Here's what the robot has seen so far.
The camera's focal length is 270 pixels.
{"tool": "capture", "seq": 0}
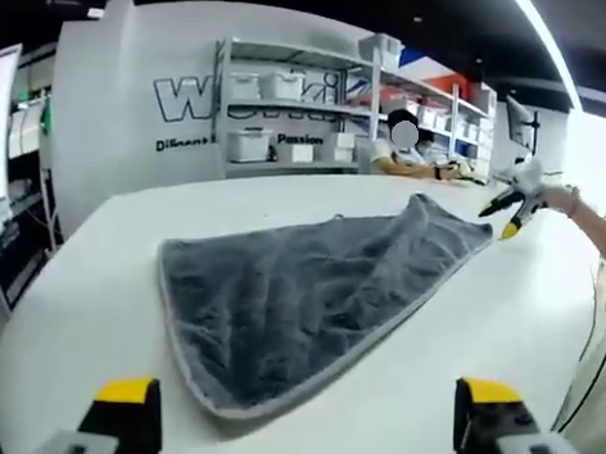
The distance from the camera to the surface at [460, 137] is 3.571 m.
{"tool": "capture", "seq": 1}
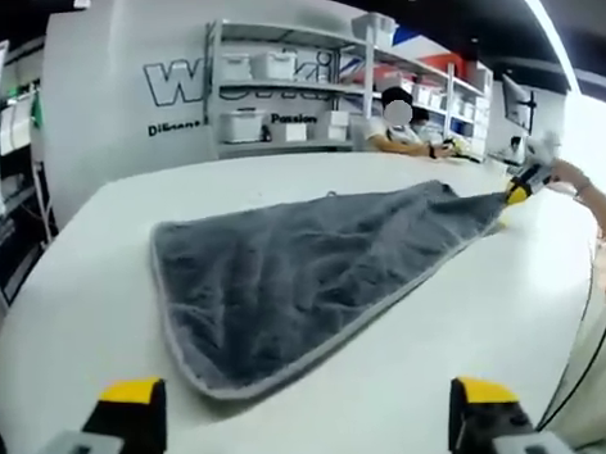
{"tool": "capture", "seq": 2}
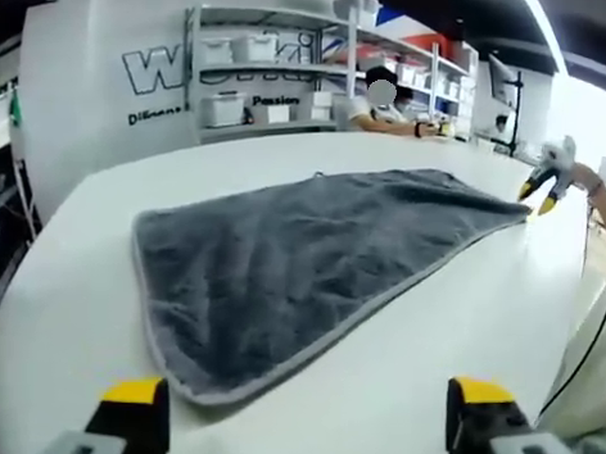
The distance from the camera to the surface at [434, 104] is 3.465 m.
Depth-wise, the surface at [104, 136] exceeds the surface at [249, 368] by 1.803 m.
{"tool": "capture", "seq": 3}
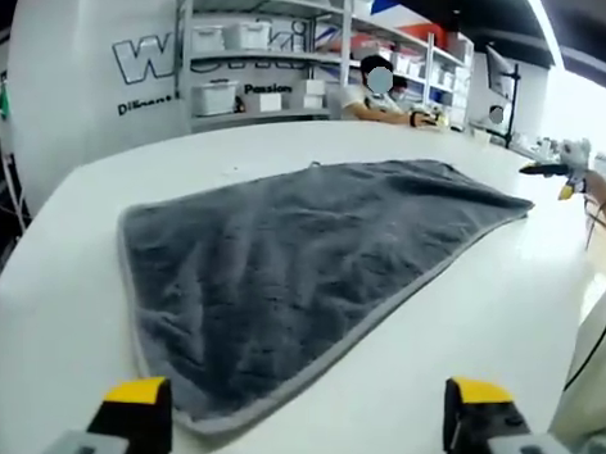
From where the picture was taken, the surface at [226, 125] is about 2.427 m away.
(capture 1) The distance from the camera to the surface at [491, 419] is 0.054 m.
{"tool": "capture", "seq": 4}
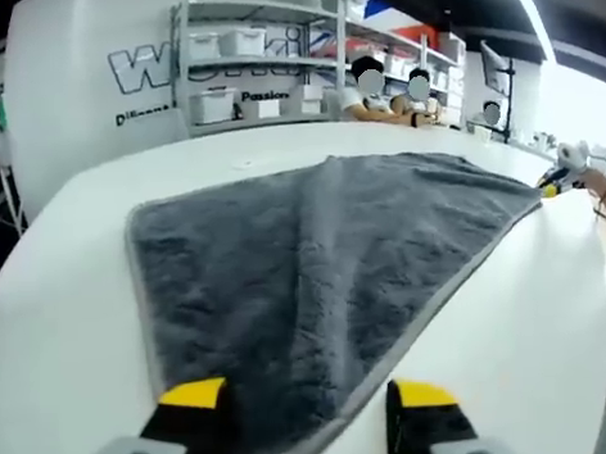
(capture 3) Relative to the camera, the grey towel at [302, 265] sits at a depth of 0.237 m.
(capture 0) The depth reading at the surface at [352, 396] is 0.169 m.
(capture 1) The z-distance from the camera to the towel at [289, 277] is 0.273 m.
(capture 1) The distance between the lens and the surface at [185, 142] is 2.306 m.
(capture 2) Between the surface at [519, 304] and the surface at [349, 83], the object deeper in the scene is the surface at [349, 83].
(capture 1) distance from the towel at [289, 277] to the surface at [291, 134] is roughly 2.379 m
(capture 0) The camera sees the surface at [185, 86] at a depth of 2.311 m.
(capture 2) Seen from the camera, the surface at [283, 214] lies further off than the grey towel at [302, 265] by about 0.101 m.
